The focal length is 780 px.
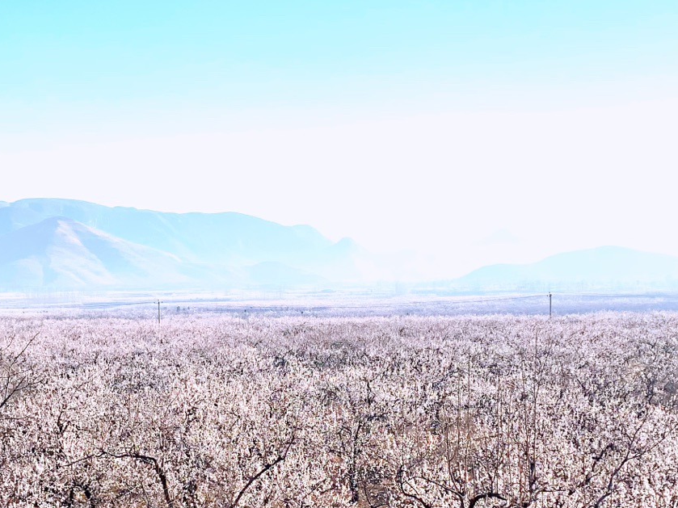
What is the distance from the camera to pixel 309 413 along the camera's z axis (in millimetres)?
24372

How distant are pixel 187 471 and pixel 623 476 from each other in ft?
32.7

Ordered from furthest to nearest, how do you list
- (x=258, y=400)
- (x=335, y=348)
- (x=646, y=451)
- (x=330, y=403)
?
(x=335, y=348)
(x=330, y=403)
(x=258, y=400)
(x=646, y=451)

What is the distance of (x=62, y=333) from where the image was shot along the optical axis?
74.2m

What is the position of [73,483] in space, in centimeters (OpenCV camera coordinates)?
(-600, 523, 1680)

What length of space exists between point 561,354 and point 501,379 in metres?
16.1

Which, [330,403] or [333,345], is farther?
[333,345]

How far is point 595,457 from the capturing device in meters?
17.3

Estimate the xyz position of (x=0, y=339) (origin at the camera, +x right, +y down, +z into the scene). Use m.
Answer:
(-25.14, 6.58, 56.59)

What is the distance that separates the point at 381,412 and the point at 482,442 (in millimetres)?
6844

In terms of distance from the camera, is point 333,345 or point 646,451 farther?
point 333,345

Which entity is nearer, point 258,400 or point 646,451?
point 646,451

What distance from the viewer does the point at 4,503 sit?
13360 mm

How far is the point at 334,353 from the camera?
53.2 m

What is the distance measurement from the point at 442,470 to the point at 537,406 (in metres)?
7.61

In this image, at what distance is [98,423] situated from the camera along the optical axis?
20.6m

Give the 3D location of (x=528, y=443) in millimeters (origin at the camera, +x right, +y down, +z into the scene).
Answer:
(3841, 3917, 15459)

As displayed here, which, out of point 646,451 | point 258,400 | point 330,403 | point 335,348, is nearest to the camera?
point 646,451

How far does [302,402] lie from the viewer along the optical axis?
87.9 ft

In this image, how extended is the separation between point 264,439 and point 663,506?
362 inches

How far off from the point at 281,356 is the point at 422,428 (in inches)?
976

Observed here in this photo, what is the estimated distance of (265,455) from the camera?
54.1 feet

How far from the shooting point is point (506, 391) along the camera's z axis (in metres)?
29.0
